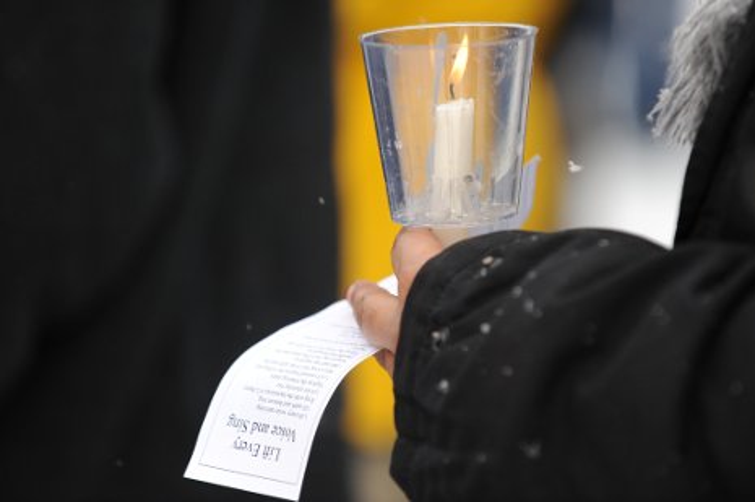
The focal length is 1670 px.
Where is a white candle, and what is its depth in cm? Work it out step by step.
Location: (452, 148)
Edges: (447, 221), (465, 36)
Apparent span = √((465 − 447)² + (221 − 36)²) = 186 px
True span ≈ 7.9 cm
Distance from the camera = focal length × true span ÷ apparent span = 1670 × 7.9 ÷ 186 = 70.9 cm
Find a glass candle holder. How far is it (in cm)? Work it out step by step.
Location: (450, 119)
Edges: (448, 25), (453, 226)
Apparent span = √((453 − 448)² + (226 − 25)²) = 201 px
True span ≈ 8.6 cm
Distance from the camera = focal length × true span ÷ apparent span = 1670 × 8.6 ÷ 201 = 71.5 cm
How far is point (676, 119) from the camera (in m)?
0.68
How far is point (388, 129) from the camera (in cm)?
72.5
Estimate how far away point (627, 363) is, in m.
0.59
